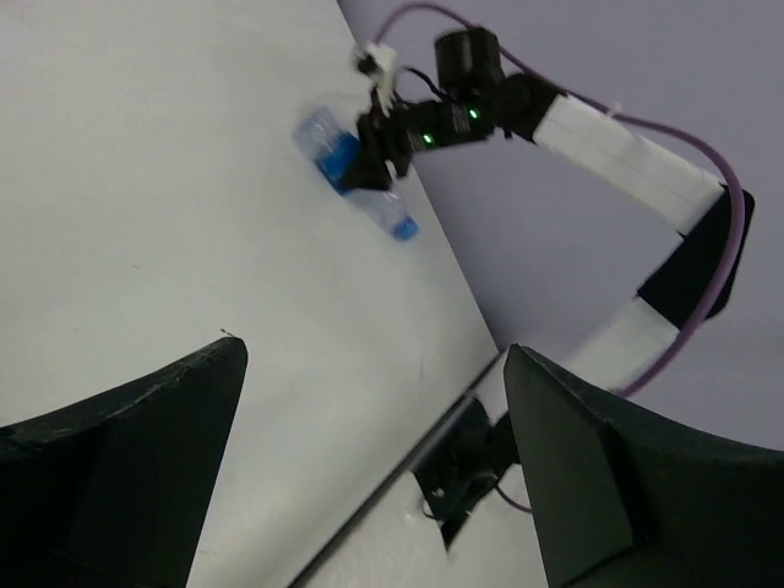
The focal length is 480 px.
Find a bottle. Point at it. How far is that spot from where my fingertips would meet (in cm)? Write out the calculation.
Where the fingertips would meet: at (372, 352), depth ≈ 14.9 cm
Bottle: at (322, 141), depth ≈ 66.0 cm
Ahead = object depth − fingertip depth = 66.0 − 14.9 = 51.1 cm
Right of the fingertips ≈ -8.9 cm
Down from the fingertips ≈ -23.2 cm
Total distance = √(ahead² + right² + down²) = √(51.1² + (-8.9)² + (-23.2)²) = 56.8 cm
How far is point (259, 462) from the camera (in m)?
0.448
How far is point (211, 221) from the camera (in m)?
0.494
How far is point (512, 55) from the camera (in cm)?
71.8
